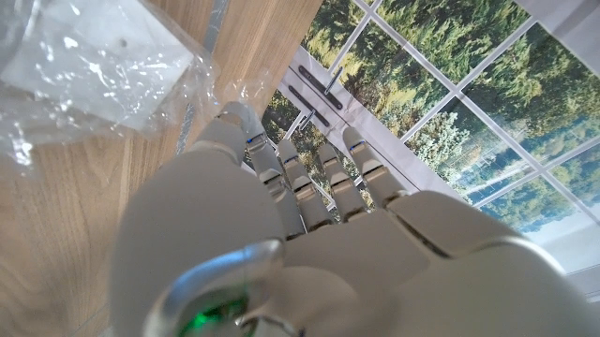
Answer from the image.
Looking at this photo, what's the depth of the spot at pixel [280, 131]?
Estimated at 53.5 centimeters.
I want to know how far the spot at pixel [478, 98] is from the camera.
Maybe 35.9 centimeters.
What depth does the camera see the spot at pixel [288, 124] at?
Close to 51.9 centimeters.
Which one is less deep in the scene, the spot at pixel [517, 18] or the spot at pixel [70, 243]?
It's the spot at pixel [70, 243].
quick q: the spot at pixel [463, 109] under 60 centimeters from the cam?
Yes
